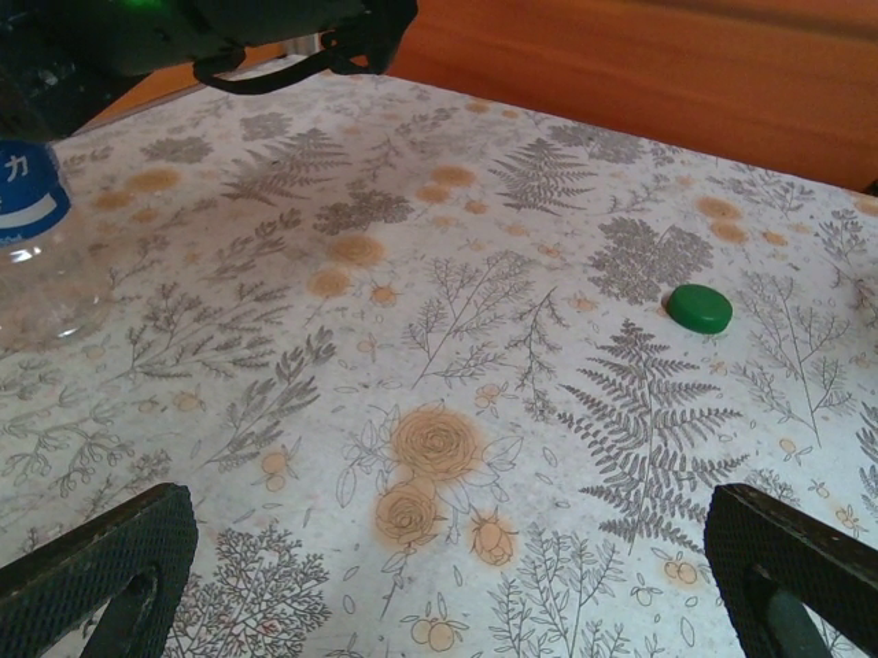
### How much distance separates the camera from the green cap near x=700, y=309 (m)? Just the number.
0.346

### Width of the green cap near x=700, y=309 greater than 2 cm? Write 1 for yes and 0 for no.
1

